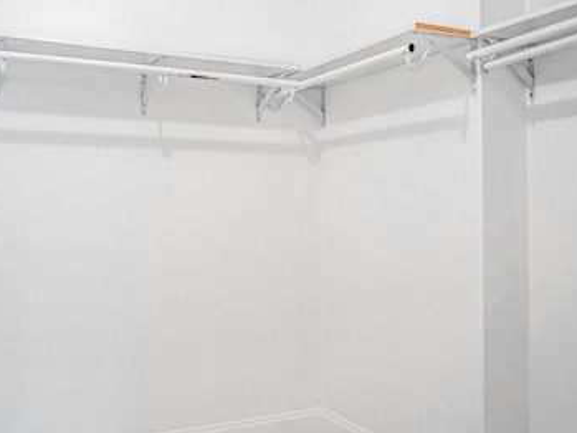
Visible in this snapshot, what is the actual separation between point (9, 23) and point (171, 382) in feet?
5.91

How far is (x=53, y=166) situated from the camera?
2628 mm

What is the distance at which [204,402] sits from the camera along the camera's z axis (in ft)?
9.87

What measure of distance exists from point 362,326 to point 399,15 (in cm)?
148

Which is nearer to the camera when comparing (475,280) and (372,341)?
(475,280)

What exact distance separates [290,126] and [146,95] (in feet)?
2.68

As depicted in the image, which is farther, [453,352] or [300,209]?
[300,209]

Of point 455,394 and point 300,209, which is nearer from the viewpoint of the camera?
point 455,394

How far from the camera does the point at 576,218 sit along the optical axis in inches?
93.1

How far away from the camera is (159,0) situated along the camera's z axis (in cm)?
287

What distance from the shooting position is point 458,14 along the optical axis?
2.50 metres

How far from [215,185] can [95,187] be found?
1.99 ft

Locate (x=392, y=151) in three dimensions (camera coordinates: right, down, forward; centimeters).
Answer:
(48, -31, 287)

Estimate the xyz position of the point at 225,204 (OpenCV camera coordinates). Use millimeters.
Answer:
(-320, -65, 3063)

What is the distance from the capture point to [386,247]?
2.92 meters

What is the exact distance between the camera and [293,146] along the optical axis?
3.27m

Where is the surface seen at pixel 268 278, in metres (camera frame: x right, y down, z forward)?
(-0.11, 0.32, 3.20)

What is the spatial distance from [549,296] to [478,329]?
297 mm

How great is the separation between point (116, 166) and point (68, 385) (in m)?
1.01

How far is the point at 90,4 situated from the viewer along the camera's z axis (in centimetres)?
269

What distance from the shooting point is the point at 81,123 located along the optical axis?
2691mm
